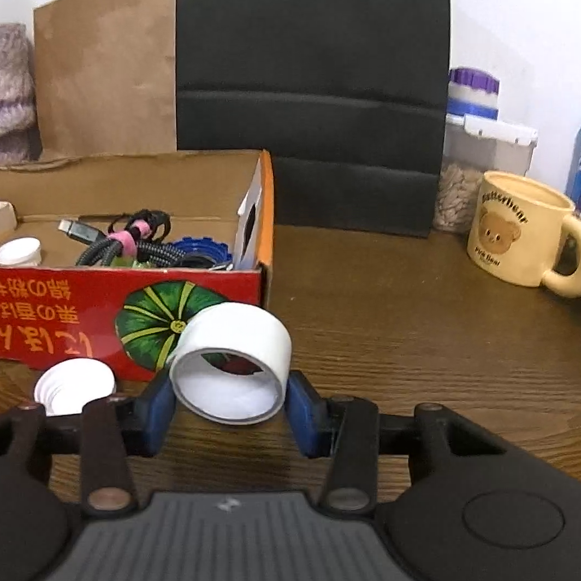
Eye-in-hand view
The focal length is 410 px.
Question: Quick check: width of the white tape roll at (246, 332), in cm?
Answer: ~3.9 centimetres.

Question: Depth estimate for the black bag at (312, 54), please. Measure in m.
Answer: ~0.314 metres.

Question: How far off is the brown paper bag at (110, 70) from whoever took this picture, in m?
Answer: ~0.392 metres.

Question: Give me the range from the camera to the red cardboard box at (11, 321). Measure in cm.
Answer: ~19.1 centimetres.

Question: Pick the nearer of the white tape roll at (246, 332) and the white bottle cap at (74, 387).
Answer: The white tape roll.

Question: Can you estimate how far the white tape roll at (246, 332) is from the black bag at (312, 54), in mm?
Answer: ~293 millimetres.

